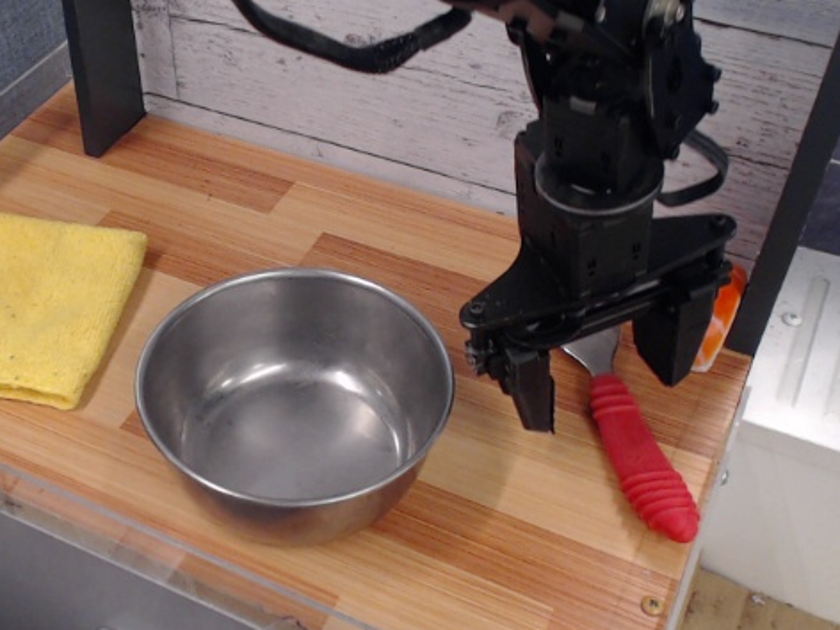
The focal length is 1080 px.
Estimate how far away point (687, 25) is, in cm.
30.1
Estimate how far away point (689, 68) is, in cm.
31.5
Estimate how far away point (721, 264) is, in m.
0.39
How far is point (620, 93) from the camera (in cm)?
31.7
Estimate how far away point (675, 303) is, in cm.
39.0
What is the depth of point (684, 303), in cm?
38.5
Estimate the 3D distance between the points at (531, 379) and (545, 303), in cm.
3.0
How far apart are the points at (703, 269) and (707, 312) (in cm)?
1.6
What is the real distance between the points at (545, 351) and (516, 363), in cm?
1.2
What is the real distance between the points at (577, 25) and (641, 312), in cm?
15.4
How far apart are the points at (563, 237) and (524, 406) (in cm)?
7.0
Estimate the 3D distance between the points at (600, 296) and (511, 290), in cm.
3.0
